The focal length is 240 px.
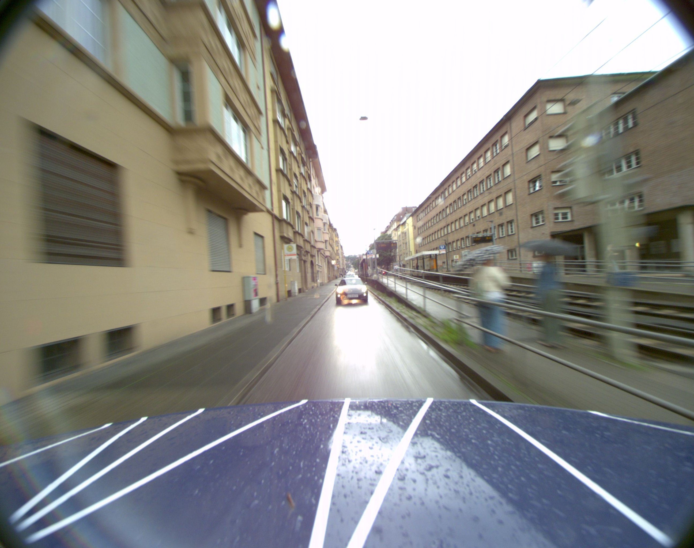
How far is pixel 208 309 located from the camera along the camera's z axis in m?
7.29

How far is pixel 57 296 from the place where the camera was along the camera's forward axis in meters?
3.58

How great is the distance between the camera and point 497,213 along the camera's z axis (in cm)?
3019

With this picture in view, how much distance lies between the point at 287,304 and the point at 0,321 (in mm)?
10426

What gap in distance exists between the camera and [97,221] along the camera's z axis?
4.32 m

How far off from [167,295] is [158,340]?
1029 mm

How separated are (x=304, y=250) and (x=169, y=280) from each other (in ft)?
54.5

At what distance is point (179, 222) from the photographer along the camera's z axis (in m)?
6.35

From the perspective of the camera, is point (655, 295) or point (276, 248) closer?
point (655, 295)

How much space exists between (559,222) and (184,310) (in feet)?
95.9

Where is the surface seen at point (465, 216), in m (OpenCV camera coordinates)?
(18.60, -9.46, 38.62)

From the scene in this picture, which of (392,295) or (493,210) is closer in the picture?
(392,295)

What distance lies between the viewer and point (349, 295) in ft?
41.3

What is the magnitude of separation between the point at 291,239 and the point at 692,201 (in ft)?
89.4

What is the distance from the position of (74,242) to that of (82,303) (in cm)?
99

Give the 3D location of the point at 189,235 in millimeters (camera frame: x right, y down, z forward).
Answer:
(-4260, -1100, 6545)

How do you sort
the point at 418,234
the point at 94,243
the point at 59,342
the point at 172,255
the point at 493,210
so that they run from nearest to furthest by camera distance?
the point at 59,342, the point at 94,243, the point at 172,255, the point at 493,210, the point at 418,234

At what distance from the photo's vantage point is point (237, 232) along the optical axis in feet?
31.3

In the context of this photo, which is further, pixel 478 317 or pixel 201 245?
pixel 201 245

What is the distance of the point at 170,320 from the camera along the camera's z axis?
228 inches

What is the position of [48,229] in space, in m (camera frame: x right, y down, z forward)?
(-4.39, -0.70, 3.57)

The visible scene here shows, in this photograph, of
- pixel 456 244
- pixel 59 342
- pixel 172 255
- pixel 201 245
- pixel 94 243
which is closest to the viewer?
pixel 59 342

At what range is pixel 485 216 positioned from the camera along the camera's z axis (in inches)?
1311
